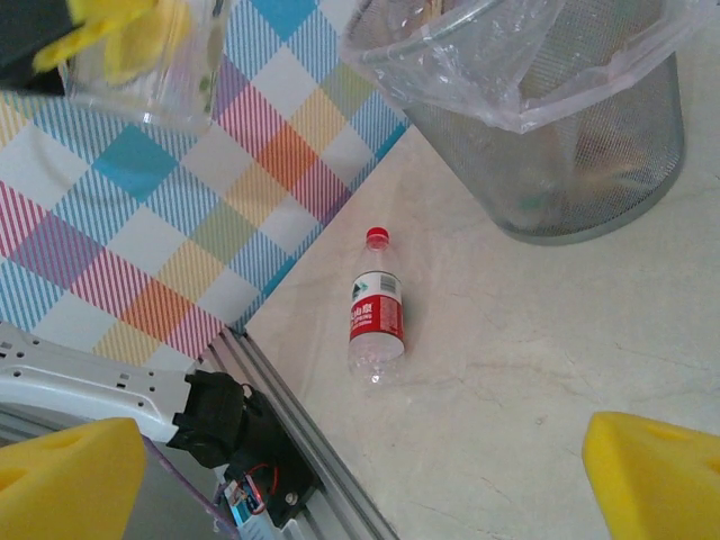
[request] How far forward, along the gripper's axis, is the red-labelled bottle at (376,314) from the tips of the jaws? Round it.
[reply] About 14 inches along the axis.
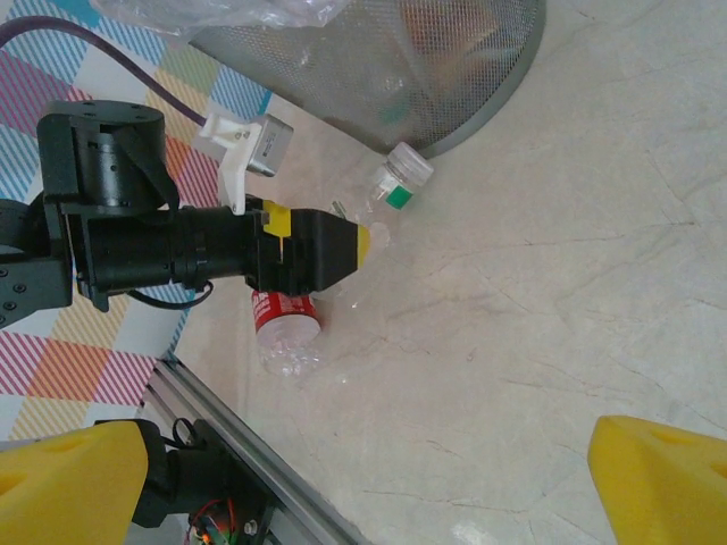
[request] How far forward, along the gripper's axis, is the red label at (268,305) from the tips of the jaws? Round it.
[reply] About 12 inches along the axis.
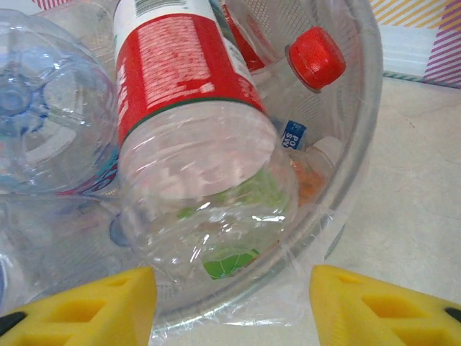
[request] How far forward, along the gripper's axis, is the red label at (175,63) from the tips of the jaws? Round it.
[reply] About 2 inches along the axis.
